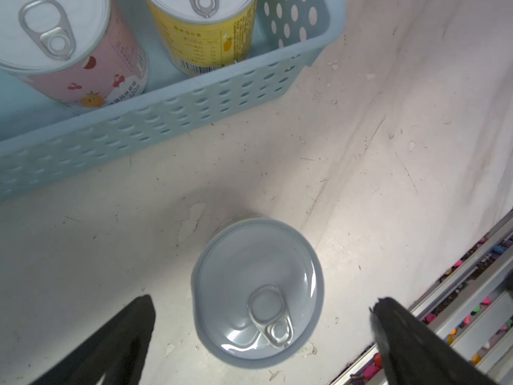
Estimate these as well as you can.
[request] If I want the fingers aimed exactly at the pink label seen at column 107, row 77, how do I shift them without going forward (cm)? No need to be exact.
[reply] 10 left; 8 up
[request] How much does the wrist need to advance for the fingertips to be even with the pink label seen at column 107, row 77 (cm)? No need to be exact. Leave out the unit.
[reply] 9
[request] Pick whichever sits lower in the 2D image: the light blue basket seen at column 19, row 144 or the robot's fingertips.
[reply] The robot's fingertips
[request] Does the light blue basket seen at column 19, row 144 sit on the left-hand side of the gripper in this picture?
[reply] Yes
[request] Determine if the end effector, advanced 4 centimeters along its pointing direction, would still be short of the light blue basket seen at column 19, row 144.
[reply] No
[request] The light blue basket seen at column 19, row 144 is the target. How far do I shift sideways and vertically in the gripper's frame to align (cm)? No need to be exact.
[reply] 10 left; 6 up
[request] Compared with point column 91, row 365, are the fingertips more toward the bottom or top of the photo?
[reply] Top
